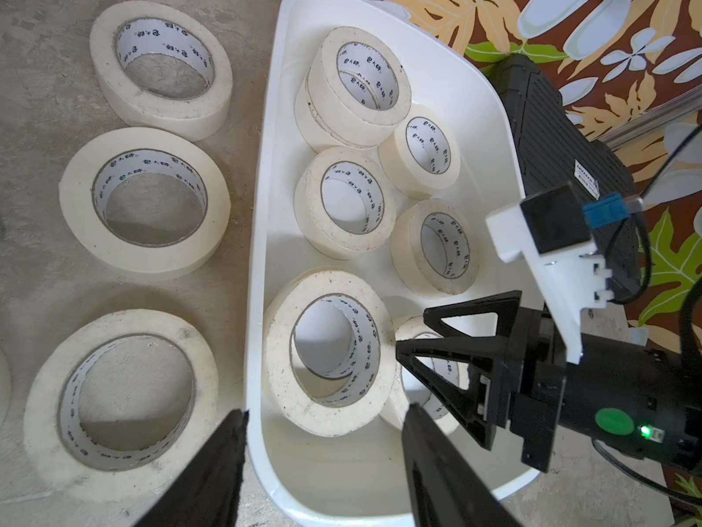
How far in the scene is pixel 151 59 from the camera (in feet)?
0.926

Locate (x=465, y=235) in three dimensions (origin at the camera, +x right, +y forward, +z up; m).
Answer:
(0.147, 0.396, 0.035)

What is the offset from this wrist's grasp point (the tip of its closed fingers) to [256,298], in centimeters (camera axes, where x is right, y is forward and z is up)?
(-5.7, 9.8, 2.7)

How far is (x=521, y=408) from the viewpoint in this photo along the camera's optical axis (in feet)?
0.573

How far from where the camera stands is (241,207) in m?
0.297

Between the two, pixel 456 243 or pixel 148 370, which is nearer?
pixel 148 370

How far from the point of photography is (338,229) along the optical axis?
30.1 cm

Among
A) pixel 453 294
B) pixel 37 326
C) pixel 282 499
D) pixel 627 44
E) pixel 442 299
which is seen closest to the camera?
pixel 282 499

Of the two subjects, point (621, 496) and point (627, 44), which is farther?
point (627, 44)

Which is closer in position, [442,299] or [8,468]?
[8,468]

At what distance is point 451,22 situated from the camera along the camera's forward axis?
0.494 meters

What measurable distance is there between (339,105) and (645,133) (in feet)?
2.702

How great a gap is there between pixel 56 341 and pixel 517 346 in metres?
0.316

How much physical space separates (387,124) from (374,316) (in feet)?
0.633

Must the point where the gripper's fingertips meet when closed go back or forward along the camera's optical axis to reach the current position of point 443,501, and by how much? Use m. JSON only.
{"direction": "back", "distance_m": 0.024}

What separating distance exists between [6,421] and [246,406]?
17.0 cm

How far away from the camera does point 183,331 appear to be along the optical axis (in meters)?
0.216

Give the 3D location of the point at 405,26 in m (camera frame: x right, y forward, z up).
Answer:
(0.064, 0.354, 0.266)

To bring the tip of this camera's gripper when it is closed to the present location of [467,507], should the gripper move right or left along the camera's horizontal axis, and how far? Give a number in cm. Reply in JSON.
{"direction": "right", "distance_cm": 3.0}

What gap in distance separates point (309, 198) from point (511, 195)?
0.268 m

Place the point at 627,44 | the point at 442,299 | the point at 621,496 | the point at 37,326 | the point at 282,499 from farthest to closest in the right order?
the point at 627,44 → the point at 621,496 → the point at 442,299 → the point at 37,326 → the point at 282,499

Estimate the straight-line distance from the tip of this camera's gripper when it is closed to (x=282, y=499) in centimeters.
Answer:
12.1

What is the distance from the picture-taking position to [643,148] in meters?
0.732

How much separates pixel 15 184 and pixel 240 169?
0.576 feet

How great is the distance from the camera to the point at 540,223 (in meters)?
0.170

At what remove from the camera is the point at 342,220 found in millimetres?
350

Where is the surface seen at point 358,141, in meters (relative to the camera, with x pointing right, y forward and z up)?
(0.007, 0.330, 0.128)
